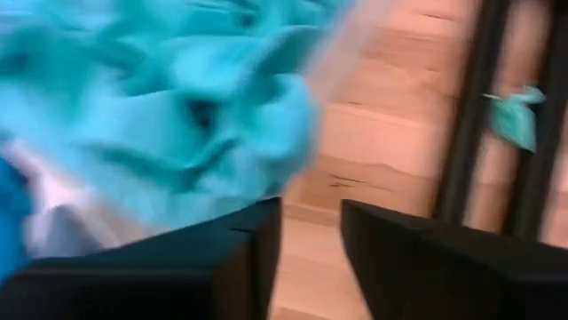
Q1. Depth of the spot at (438, 153) from the viewer? Roughly is fine.
A1. Approximately 24 centimetres.

Q2. Depth comparison between the spot at (62, 284) and the spot at (290, 292): which is farther?
A2. The spot at (290, 292).

Q3. What is the distance between the camera and the spot at (313, 307)? Roughly is fine.
A3. Approximately 24 centimetres.

Q4. Please tell me the depth of the spot at (522, 52) as seen from the camera. Roughly is fine.
A4. Approximately 23 centimetres.

Q5. Is the spot at (477, 30) more distant from the camera than 9 centimetres?
A5. Yes.

Q6. Could you check if the spot at (404, 148) is closer to the camera than 39 centimetres?
A6. Yes.

